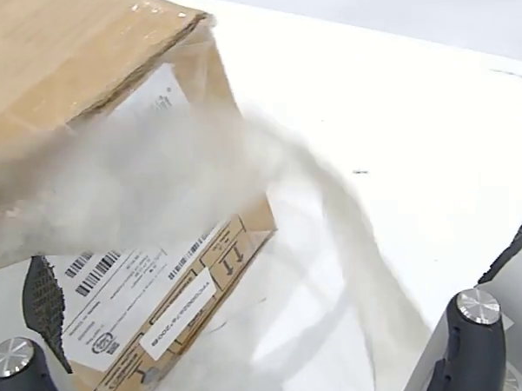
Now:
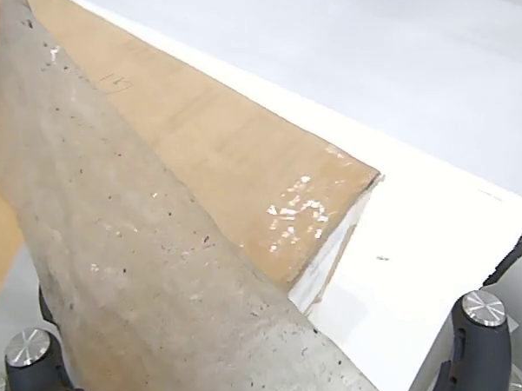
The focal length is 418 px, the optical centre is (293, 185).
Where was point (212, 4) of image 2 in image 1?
out of view
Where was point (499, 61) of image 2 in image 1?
out of view
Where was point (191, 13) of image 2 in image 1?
out of view
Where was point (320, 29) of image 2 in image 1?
out of view
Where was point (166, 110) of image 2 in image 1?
out of view
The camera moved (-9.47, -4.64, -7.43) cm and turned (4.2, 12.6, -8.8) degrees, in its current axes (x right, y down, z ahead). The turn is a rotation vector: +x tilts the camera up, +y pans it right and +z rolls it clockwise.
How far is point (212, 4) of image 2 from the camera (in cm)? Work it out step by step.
Match in image 1: out of view, so can't triangulate
Estimated depth ≈ 181.5 cm
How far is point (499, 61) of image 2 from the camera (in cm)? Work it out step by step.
Match in image 1: out of view, so can't triangulate
Estimated depth ≈ 176.4 cm
